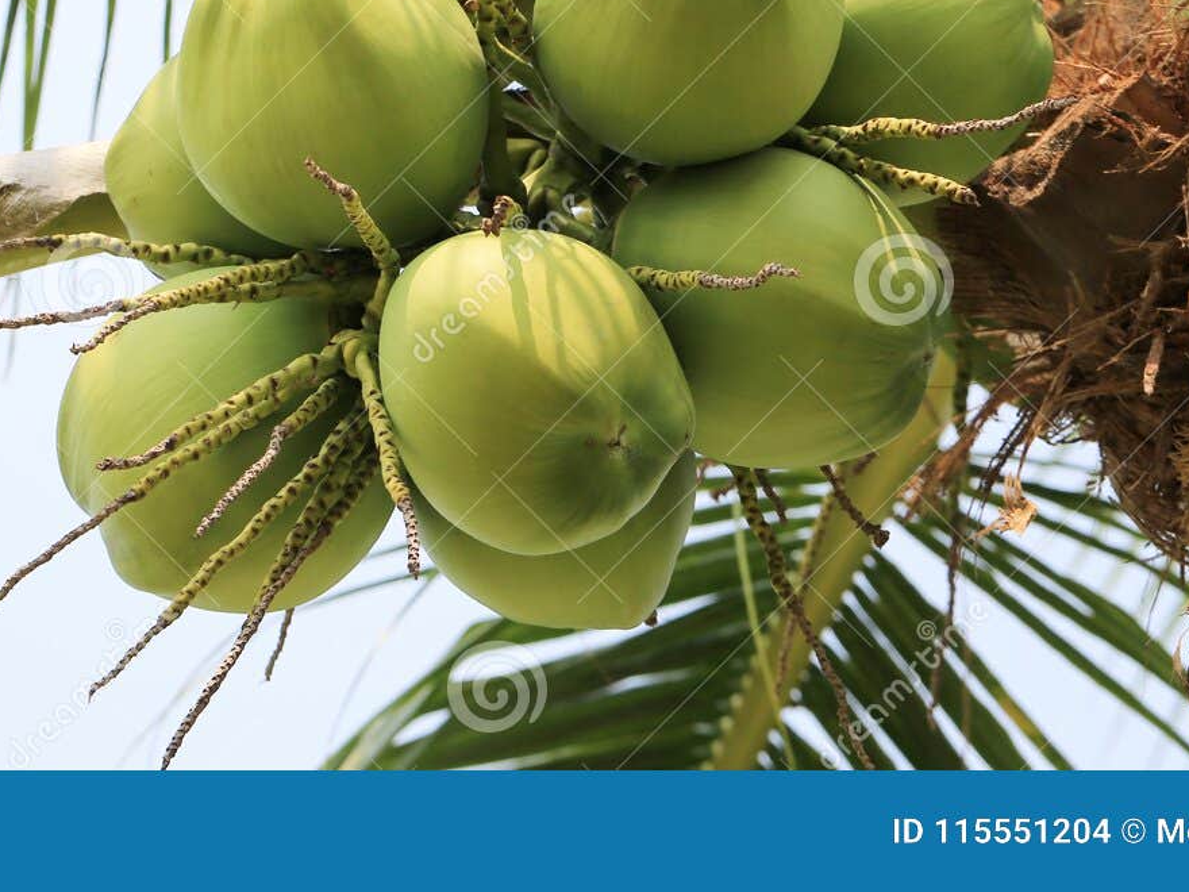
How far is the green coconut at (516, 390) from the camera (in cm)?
304.9
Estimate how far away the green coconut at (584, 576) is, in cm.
319.0
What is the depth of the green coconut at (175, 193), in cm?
323.9
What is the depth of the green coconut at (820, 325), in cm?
311.6
